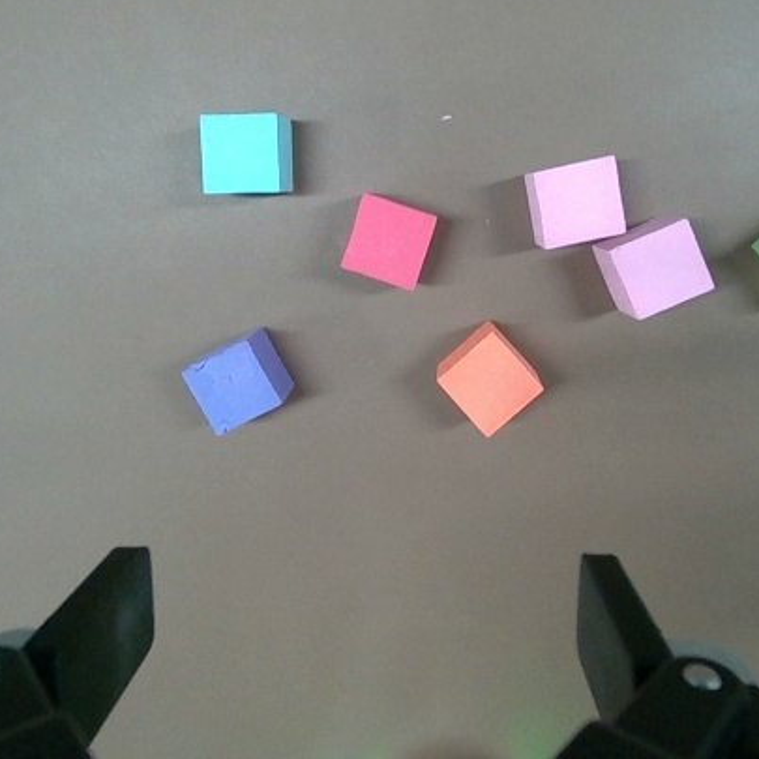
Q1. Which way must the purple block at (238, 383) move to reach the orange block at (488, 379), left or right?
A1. right

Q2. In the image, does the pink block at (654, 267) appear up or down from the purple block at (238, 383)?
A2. up

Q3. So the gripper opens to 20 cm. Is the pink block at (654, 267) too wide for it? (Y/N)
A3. N

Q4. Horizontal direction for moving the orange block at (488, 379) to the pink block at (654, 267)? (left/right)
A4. right

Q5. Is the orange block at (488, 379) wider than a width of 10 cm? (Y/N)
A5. N

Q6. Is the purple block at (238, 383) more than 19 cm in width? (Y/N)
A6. N

